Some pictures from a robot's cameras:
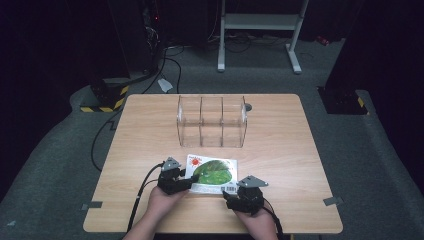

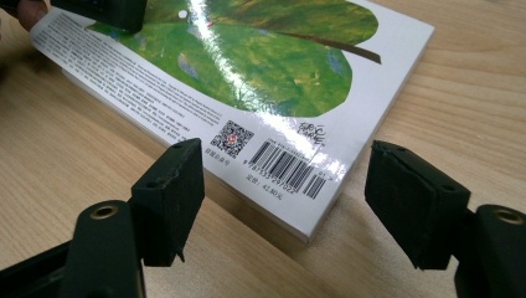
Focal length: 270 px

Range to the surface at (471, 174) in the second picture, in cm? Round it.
12 cm

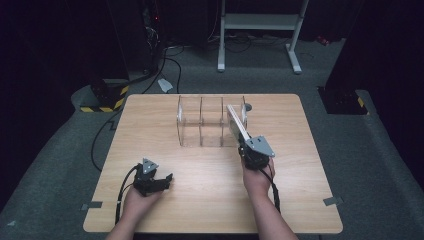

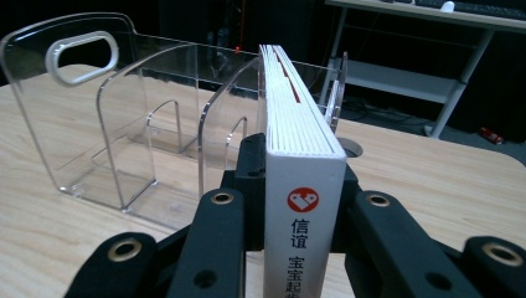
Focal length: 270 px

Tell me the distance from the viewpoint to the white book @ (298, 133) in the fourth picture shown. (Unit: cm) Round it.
7 cm

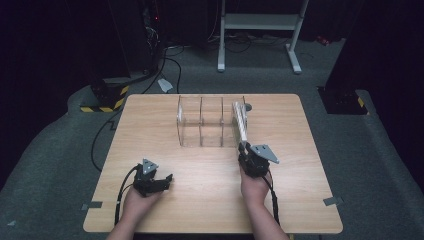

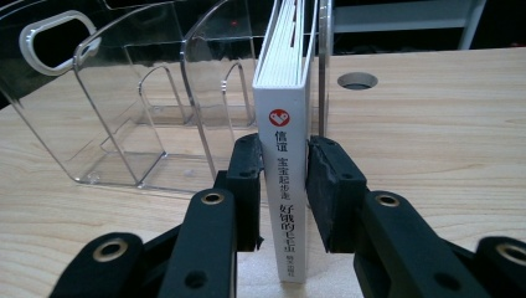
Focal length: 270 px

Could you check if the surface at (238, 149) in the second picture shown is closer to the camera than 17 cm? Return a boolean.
True

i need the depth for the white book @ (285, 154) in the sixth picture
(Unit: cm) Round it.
9 cm

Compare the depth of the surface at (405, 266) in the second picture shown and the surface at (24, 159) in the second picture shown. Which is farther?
The surface at (24, 159) in the second picture shown

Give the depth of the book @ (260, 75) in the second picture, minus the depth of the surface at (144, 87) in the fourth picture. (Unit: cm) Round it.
-10 cm

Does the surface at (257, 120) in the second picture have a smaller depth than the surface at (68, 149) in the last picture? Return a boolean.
True

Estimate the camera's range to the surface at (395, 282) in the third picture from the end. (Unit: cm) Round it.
5 cm

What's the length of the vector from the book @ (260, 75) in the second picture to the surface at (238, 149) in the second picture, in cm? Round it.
4 cm

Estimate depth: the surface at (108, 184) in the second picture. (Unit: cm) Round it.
13 cm

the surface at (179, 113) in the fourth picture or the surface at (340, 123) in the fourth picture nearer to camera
The surface at (179, 113) in the fourth picture

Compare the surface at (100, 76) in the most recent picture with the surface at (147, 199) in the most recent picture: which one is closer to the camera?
The surface at (100, 76) in the most recent picture

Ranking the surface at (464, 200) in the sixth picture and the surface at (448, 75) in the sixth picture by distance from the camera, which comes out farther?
The surface at (448, 75) in the sixth picture

